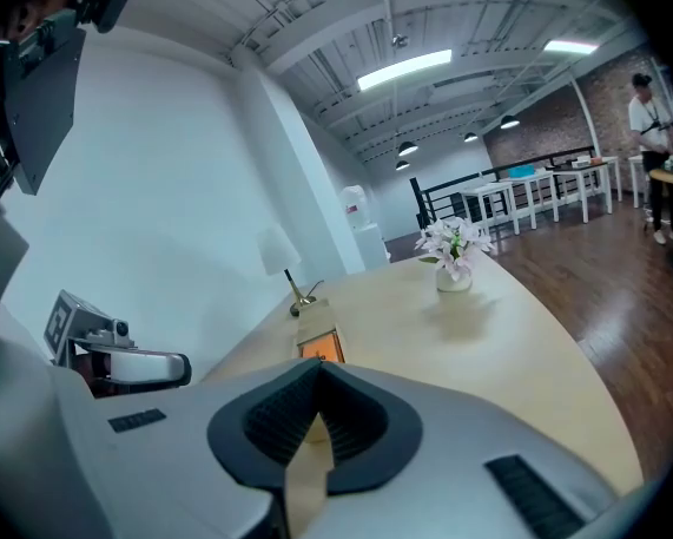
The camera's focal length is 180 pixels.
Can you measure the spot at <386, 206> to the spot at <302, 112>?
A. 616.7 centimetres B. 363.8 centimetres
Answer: B
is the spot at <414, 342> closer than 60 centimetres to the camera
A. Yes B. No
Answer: A
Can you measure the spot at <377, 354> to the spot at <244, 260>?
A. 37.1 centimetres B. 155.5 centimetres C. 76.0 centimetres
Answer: C
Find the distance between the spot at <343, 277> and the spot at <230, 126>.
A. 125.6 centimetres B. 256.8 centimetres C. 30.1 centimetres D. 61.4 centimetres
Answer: A
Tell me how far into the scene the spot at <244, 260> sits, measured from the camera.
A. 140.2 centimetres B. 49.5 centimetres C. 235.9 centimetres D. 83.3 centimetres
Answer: D
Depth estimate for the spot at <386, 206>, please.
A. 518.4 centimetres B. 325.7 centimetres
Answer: A
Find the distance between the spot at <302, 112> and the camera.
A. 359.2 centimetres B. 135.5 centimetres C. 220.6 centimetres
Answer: C
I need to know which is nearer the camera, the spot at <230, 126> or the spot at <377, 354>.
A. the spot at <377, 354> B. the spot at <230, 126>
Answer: A
